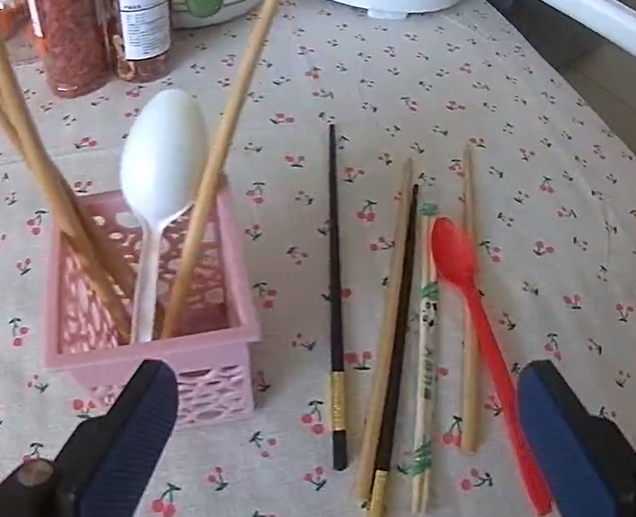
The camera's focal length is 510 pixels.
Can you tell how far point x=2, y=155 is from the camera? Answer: 32.6 cm
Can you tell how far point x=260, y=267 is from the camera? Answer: 30.0 cm
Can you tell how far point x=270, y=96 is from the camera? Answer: 39.0 cm
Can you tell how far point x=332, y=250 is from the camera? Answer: 30.9 cm
